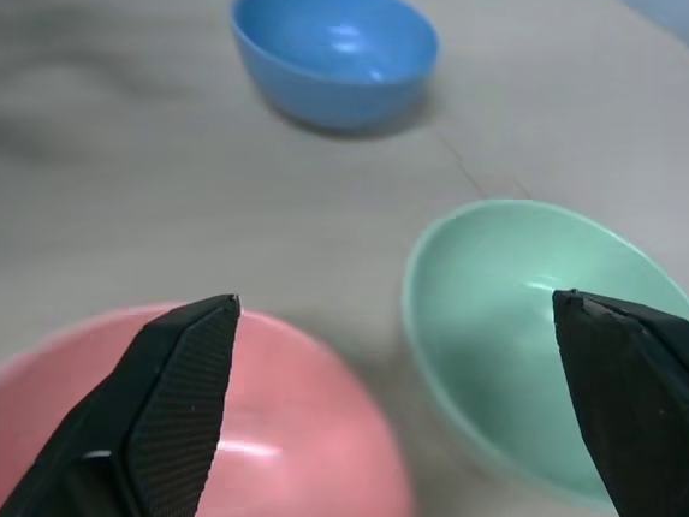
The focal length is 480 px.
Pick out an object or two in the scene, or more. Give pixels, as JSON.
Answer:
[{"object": "green bowl", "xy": [551, 331]}]

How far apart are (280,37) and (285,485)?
26.9cm

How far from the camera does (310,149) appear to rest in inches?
12.11

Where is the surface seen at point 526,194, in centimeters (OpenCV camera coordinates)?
(12.5, -4.4, 32.3)

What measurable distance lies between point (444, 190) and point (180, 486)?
26.7 cm

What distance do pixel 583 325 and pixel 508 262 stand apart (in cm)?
16.3

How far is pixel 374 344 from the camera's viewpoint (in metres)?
0.23

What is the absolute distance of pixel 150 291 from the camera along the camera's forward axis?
0.741 ft

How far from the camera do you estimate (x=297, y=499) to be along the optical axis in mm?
174

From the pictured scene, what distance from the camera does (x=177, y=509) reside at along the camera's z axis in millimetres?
68

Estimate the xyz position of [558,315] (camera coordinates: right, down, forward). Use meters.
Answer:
(0.046, 0.012, 0.101)

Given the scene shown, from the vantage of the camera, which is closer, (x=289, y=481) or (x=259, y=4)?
(x=289, y=481)

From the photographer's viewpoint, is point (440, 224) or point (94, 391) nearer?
point (94, 391)

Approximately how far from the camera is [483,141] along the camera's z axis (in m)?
0.35

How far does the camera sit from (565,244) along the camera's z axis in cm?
24.5

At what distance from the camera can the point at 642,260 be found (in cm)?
23.4

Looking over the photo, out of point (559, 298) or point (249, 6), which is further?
point (249, 6)
